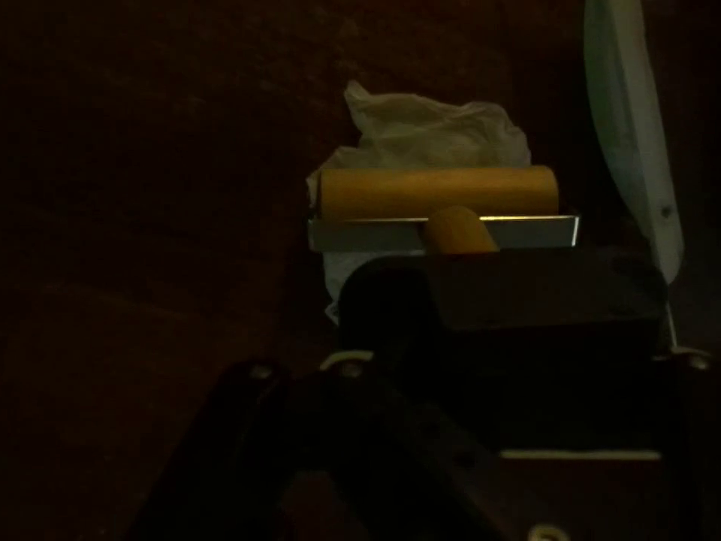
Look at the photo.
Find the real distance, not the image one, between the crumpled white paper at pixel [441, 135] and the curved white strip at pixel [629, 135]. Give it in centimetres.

About 9.5 cm

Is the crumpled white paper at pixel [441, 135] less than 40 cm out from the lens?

Yes

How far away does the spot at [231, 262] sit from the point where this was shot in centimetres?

About 29.4 cm

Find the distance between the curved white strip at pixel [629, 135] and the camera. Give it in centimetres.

About 26.8 cm

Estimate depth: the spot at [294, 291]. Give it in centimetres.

About 30.0 cm

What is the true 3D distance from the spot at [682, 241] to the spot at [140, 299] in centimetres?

About 28.4 cm

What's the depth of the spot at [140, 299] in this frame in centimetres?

About 29.4 cm

